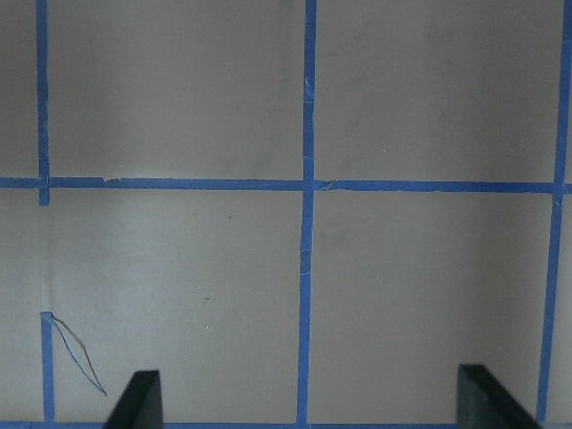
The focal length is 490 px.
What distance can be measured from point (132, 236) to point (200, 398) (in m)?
0.171

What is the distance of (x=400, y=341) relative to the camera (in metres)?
0.482

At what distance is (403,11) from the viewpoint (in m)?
0.444

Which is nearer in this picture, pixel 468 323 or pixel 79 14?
pixel 79 14

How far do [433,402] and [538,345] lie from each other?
0.383ft

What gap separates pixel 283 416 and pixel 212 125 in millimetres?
292

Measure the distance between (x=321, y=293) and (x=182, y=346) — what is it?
0.473 feet

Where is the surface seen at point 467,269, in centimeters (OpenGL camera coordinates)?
(17.4, -5.2, -47.7)

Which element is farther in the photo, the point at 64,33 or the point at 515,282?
the point at 515,282

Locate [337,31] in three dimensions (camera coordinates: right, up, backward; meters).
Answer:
(0.047, 0.167, -0.444)

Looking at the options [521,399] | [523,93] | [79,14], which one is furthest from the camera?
[521,399]

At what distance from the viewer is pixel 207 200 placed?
456mm

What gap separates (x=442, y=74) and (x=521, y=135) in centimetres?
9.5

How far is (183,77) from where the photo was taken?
44.1cm

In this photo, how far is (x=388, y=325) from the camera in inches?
18.87

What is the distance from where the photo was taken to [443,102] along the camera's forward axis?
45.6 centimetres

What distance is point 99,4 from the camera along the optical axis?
1.410 ft

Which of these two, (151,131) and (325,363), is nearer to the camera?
(151,131)

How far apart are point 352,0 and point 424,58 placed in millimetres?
85

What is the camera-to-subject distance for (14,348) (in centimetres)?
46.3

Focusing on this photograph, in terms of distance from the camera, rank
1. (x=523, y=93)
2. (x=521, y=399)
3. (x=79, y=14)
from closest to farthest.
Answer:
(x=79, y=14), (x=523, y=93), (x=521, y=399)

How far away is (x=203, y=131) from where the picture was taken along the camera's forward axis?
44.8 cm

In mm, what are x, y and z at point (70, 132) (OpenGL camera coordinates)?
(-198, 75, -442)
